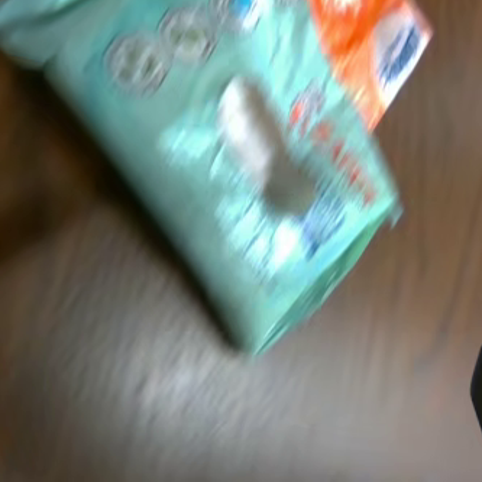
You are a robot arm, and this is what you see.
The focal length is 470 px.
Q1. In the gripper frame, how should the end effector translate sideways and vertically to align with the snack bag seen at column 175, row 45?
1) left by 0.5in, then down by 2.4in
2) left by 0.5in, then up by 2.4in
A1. 2

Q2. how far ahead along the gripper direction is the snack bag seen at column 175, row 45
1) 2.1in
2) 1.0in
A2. 1

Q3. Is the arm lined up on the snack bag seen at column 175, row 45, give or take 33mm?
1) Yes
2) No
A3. 2

